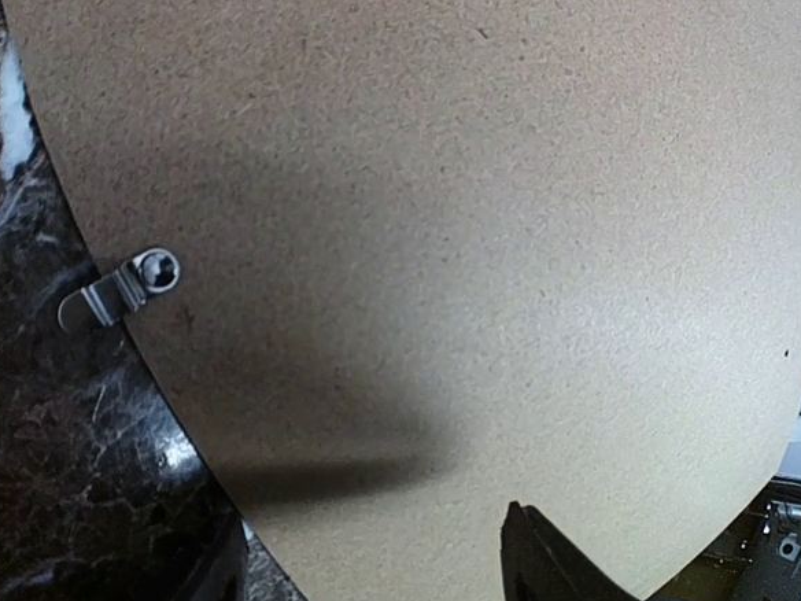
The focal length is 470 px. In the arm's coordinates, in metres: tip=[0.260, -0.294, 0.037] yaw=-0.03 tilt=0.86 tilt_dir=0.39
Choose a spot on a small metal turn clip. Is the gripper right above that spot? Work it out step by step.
Small metal turn clip: pixel (148, 276)
Where the gripper would land: (333, 512)
Error right in the image ≈ -0.034 m
Error up in the image ≈ 0.058 m
Image right, in the arm's axes = (cos(yaw), sin(yaw)) = (cos(-0.03), sin(-0.03)) = (1.000, -0.030)
Image up, in the arm's axes = (-sin(yaw), cos(yaw)) = (0.030, 1.000)
Move = error right × image right + error up × image up = -0.034 × (1.000, -0.030) + 0.058 × (0.030, 1.000) = (-0.032, 0.059) m
New position = tip + move = (0.260, -0.294) + (-0.032, 0.059) = (0.228, -0.235) m
Length of the move = √((-0.032)² + 0.059²) = 0.067 m
Lined up (within 0.02 m)? 0.067 ≥ 0.02, so no
